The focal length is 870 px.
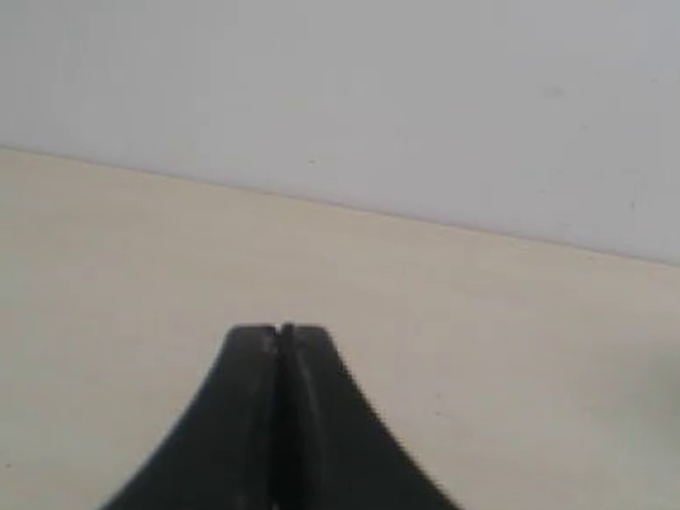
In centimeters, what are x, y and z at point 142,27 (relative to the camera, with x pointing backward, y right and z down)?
(-65.9, -15.5, -17.8)

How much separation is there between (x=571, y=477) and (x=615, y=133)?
0.308 metres

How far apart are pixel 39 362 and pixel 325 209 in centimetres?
30.4

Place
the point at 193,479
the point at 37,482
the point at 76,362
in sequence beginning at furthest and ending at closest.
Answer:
the point at 76,362 → the point at 37,482 → the point at 193,479

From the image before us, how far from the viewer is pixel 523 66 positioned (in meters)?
0.658

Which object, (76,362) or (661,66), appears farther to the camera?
(661,66)

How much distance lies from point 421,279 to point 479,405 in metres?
0.142

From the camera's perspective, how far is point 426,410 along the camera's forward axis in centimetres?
50.7

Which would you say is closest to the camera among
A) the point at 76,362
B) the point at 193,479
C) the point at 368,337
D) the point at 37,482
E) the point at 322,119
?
the point at 193,479

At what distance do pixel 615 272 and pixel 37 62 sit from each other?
48.9 cm

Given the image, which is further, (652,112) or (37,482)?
(652,112)

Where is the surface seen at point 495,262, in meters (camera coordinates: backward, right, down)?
(-0.688, 0.119, 0.005)

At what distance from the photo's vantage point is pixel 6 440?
0.427 meters

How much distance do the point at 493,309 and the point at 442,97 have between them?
17.0 cm

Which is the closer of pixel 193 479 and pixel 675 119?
pixel 193 479

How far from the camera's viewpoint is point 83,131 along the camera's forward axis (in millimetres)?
711

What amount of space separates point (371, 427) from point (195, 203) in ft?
2.012

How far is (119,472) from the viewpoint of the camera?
42.2cm

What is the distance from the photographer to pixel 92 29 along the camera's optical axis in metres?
0.662

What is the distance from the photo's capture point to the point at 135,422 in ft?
1.491

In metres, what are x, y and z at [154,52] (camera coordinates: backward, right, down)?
(-0.669, -0.147, -0.160)

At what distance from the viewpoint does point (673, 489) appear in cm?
48.1

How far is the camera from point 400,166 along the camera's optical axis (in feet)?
2.331
